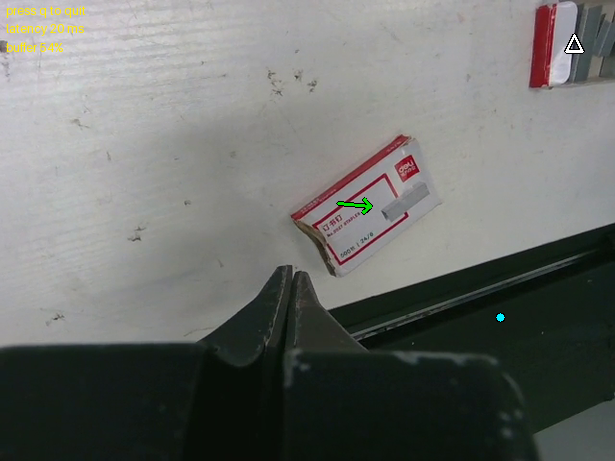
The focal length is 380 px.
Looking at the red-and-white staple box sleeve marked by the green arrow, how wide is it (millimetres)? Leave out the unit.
40
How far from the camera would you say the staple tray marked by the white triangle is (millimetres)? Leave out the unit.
188
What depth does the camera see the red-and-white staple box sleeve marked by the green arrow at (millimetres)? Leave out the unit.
179
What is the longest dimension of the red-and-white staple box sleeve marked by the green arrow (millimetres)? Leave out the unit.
63
